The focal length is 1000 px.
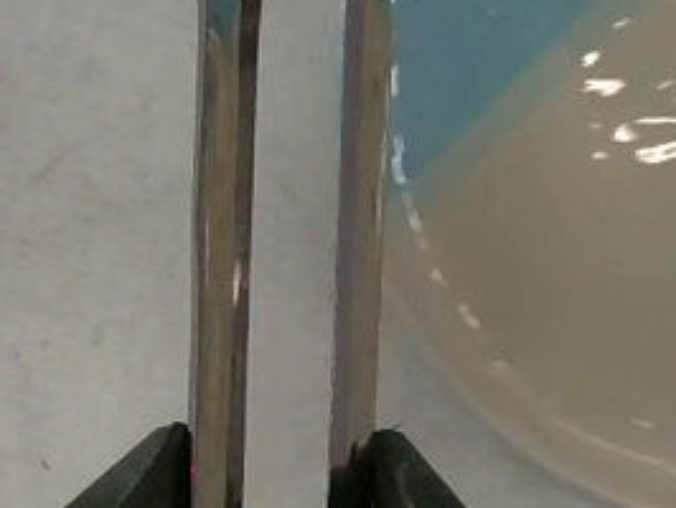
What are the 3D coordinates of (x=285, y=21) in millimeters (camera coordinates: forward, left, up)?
(270, 14, 61)

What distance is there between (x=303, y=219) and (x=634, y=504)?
0.11 m

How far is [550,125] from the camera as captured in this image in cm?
24.1

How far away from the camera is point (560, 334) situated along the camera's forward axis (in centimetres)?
24.1

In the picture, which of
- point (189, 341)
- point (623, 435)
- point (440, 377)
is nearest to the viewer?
point (623, 435)

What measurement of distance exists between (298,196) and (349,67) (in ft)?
0.12

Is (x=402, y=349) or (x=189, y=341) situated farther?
(x=189, y=341)

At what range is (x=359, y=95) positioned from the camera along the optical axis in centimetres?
26.4

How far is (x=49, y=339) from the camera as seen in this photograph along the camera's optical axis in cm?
29.8

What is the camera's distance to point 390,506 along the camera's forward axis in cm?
11.1

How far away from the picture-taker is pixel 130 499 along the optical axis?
10.9cm

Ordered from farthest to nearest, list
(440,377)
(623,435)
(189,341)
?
(189,341)
(440,377)
(623,435)

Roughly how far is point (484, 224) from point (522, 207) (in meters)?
0.01

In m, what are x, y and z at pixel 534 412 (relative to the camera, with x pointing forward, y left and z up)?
(0.242, -0.048, -0.039)

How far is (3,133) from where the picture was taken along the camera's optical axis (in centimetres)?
30.1

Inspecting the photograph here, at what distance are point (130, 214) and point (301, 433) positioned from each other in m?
0.08

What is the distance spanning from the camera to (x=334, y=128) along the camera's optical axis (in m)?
0.27

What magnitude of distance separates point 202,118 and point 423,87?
0.209ft

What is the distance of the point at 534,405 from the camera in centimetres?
24.2

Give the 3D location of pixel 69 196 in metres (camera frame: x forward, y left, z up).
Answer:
(0.294, 0.079, 0.016)

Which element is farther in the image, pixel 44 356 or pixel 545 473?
pixel 44 356

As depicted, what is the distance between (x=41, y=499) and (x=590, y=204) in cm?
18.6

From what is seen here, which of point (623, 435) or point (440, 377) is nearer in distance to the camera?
point (623, 435)
